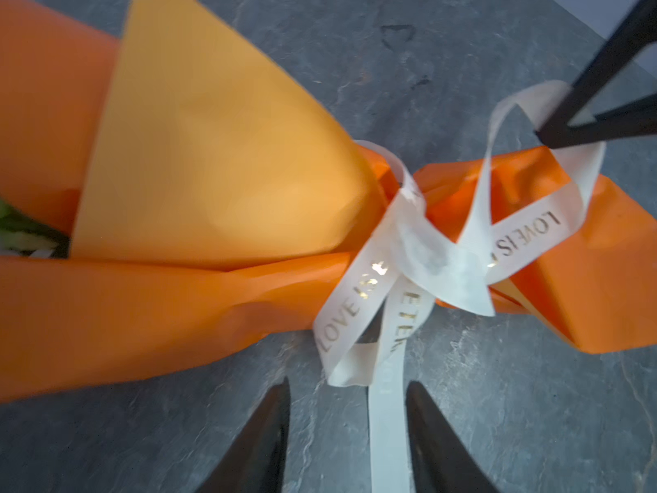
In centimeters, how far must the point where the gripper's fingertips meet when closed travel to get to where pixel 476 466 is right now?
4.4

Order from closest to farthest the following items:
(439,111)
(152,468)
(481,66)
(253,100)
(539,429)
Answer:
(253,100) → (152,468) → (539,429) → (439,111) → (481,66)

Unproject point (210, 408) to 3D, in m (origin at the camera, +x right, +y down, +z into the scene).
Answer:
(-0.075, 0.097, 0.183)

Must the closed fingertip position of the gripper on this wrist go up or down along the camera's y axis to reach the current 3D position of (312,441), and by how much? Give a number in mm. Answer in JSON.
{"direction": "down", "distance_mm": 69}

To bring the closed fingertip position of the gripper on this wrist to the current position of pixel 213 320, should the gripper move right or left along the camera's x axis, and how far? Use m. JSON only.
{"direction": "left", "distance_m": 0.057}

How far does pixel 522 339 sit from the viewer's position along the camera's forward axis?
8.64 inches

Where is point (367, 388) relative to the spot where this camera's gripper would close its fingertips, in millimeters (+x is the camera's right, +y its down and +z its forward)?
(24, 44, 101)

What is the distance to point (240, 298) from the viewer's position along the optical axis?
13.1 centimetres

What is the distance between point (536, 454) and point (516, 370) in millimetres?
54

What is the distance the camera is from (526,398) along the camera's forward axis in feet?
0.68

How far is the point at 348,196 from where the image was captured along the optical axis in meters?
0.15

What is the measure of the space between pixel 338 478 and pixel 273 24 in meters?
0.37

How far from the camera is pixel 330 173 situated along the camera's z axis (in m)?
0.14

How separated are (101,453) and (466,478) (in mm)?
207

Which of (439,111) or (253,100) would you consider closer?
(253,100)

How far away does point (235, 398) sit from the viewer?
18.6 centimetres

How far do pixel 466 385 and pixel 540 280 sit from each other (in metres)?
0.10

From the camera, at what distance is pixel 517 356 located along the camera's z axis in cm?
21.5

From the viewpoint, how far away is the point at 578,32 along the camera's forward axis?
1.133 ft

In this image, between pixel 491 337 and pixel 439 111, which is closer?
pixel 491 337

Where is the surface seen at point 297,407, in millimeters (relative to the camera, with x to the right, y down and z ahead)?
(-20, 100, 188)

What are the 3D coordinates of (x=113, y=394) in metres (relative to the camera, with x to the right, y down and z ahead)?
(-0.132, 0.085, 0.179)

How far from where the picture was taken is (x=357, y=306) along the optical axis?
0.496ft

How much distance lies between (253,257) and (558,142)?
0.19 meters

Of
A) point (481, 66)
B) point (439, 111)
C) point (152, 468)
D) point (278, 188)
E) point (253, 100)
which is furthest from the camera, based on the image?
point (481, 66)

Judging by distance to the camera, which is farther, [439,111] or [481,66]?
[481,66]

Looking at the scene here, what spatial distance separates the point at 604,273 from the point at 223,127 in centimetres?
21.8
